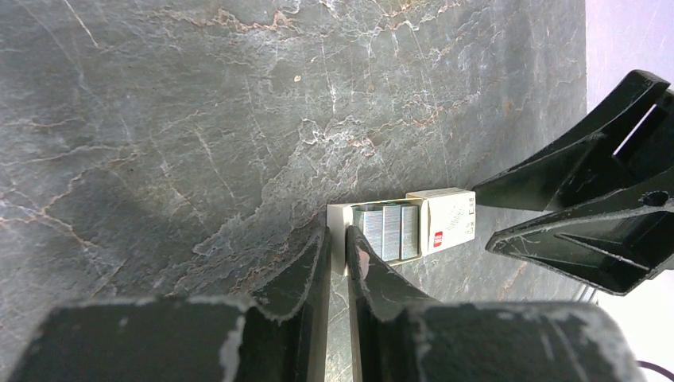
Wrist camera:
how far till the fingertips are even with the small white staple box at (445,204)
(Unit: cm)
About 3.4 cm.
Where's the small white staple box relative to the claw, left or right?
Right.
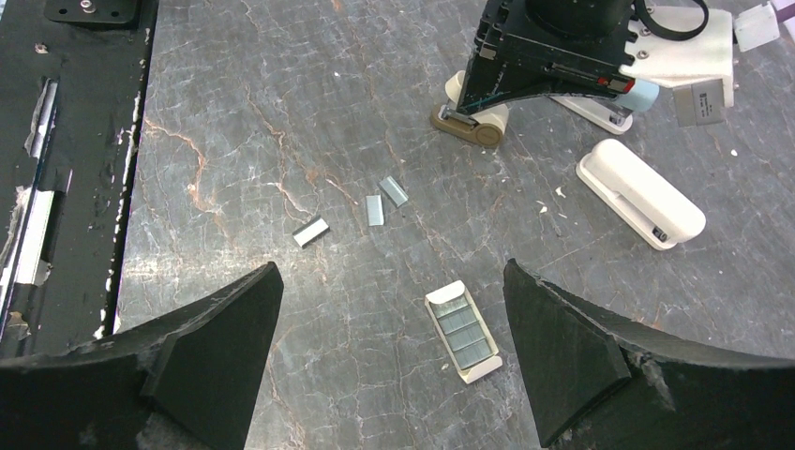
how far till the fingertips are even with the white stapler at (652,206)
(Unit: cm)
About 13.5 cm.
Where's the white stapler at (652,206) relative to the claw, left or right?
Right.
